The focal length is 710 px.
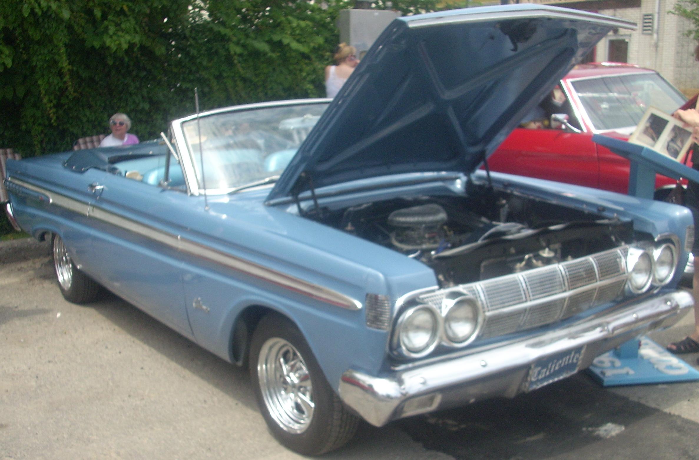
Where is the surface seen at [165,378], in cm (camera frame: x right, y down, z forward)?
(-107, 86, 411)

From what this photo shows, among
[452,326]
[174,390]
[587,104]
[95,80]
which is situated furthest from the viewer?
[95,80]

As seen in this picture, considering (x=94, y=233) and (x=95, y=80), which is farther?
(x=95, y=80)

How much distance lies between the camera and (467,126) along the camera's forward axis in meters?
4.20

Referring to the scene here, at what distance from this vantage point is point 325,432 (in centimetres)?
298

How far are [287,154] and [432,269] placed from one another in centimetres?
152

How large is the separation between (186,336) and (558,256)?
1.98 meters

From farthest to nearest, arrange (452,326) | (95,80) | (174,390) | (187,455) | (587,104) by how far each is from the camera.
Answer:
(95,80) > (587,104) > (174,390) > (187,455) > (452,326)

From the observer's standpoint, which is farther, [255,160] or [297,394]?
[255,160]

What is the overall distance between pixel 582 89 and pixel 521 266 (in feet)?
12.6

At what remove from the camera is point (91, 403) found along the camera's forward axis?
3822 millimetres

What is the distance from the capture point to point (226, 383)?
13.1ft

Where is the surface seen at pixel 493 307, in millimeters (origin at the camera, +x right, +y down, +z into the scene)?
(568, 309, 2795)

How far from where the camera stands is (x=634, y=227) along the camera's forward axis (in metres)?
3.49

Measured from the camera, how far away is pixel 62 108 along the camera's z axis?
772 cm

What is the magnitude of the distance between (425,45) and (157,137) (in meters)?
5.98

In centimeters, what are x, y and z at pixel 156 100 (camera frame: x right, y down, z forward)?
(-230, -155, 843)

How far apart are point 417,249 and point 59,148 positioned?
5.72 m

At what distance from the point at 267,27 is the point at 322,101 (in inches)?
187

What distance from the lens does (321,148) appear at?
3.40 metres

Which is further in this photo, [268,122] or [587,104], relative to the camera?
[587,104]

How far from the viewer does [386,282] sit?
8.49ft

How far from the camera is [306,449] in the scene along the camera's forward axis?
10.2ft
